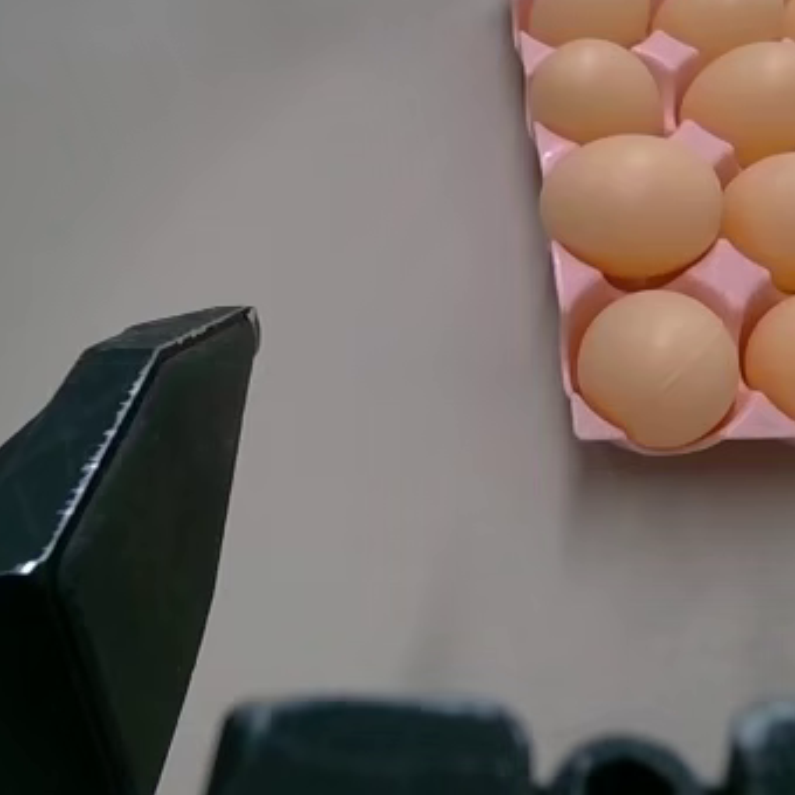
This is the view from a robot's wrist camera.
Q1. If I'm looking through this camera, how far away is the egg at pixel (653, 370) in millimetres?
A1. 215 mm.

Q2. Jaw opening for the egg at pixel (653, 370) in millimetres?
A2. 39 mm.

